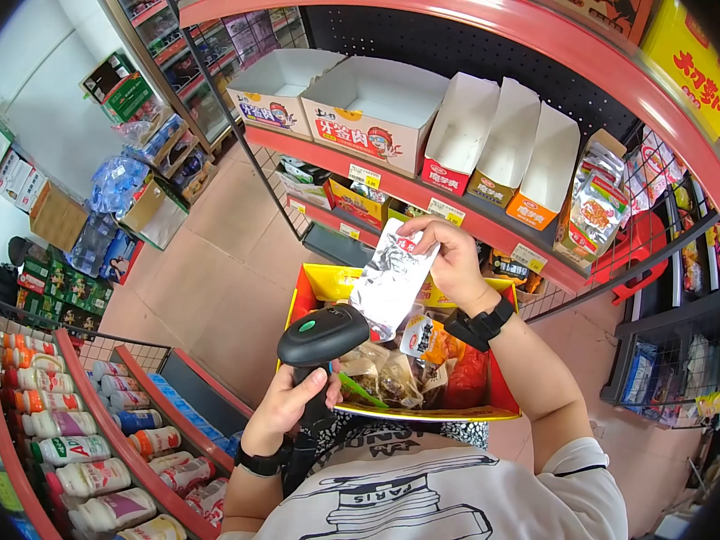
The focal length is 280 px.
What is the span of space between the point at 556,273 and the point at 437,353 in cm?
24.8

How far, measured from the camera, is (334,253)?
991 millimetres

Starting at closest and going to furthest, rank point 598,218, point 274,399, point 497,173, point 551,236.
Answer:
point 274,399 → point 598,218 → point 551,236 → point 497,173

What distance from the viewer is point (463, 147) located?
43.9 centimetres

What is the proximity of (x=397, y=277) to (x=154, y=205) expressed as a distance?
4.403 feet

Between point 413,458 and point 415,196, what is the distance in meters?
0.377

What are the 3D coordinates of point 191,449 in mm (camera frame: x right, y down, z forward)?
(-445, 483, 519)

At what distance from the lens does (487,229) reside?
402 millimetres

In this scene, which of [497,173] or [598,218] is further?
[497,173]

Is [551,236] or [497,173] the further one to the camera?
[497,173]

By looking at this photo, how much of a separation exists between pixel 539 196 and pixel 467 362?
31.2cm

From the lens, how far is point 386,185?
17.80 inches

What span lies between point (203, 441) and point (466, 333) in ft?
2.339

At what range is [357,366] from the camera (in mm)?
365

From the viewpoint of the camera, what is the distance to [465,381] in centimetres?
40.0

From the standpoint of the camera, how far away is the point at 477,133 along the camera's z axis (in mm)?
441

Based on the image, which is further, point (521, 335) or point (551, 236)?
point (551, 236)

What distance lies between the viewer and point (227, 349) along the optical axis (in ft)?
3.565

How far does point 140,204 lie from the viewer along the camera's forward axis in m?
0.990

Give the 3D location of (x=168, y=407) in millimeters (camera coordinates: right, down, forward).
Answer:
(-555, 403, 588)

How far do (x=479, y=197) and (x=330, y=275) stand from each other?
273 mm

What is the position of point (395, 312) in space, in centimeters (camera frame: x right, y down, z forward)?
(4.4, 5.3, 33.7)

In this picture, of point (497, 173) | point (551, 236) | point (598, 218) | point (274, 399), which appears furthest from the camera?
point (497, 173)
